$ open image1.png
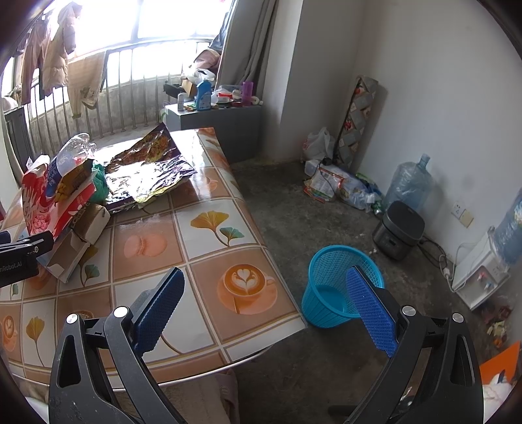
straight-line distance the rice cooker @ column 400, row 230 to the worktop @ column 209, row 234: 33 inches.
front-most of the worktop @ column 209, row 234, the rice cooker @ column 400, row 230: The worktop.
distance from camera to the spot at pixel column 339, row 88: 48 inches.
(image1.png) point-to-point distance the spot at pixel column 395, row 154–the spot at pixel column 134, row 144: 57 inches.
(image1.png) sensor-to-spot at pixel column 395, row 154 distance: 45 inches.
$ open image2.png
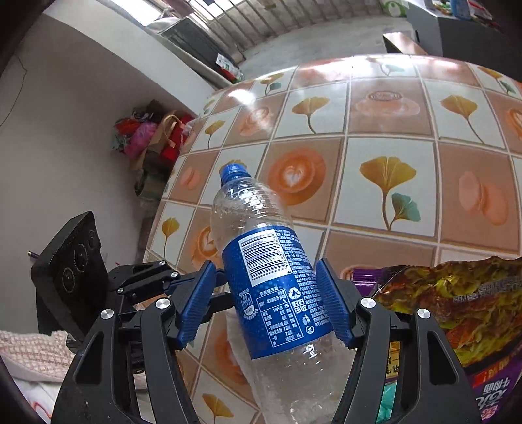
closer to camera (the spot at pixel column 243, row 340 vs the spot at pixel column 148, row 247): The spot at pixel column 243, row 340.
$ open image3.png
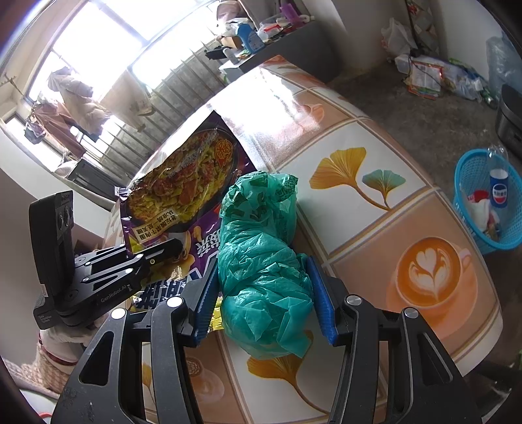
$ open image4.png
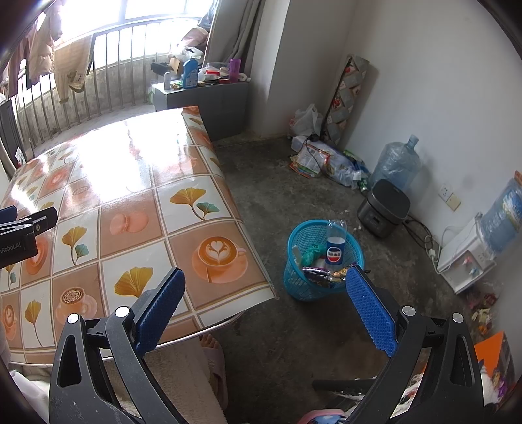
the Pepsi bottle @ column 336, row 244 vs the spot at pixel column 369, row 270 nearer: The Pepsi bottle @ column 336, row 244.
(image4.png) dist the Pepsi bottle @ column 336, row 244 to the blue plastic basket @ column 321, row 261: 4 inches.
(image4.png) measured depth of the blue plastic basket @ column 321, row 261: 26 inches.
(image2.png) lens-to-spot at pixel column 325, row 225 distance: 6 inches.
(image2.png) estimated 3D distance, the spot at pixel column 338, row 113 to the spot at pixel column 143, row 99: 51 inches.
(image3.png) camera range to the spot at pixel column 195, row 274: 7 inches.
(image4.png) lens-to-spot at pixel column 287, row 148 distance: 52 inches.
